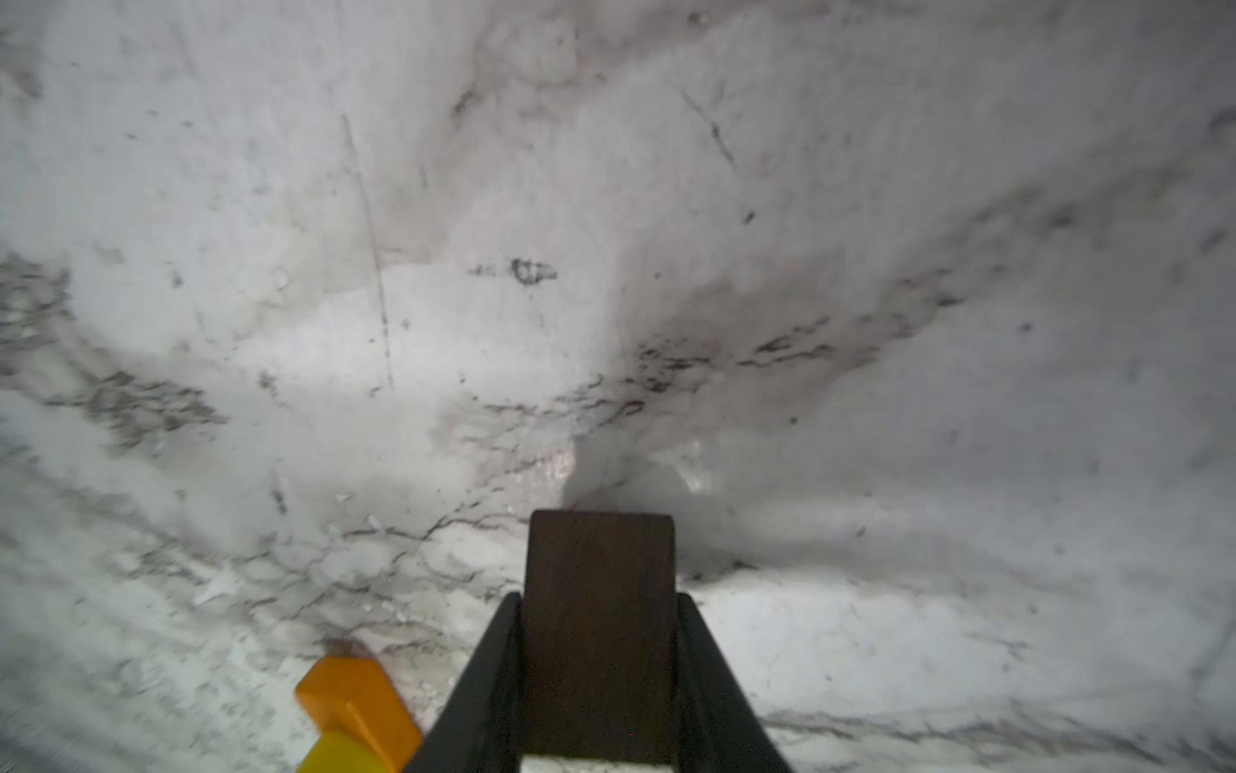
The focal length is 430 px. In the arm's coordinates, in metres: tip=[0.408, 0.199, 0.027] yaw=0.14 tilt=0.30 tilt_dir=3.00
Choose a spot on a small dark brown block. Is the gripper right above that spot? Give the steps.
Small dark brown block: pixel (599, 569)
Where the gripper would land: (596, 618)
Offset right in the picture ≈ 0.001 m
Offset up in the picture ≈ 0.017 m
Picture right, in the arm's axes = (cos(yaw), sin(yaw)) = (cos(0.14), sin(0.14)) = (0.990, 0.140)
Picture up, in the arm's axes = (-sin(yaw), cos(yaw)) = (-0.140, 0.990)
Move = offset right × picture right + offset up × picture up = 0.001 × (0.990, 0.140) + 0.017 × (-0.140, 0.990) = (-0.001, 0.017) m
Target = tip + move = (0.408, 0.199) + (-0.001, 0.017) = (0.407, 0.216) m
Length of the move = √((-0.001)² + 0.017²) = 0.017 m
Lined up (within 0.02 m)? 0.017 < 0.02, so yes
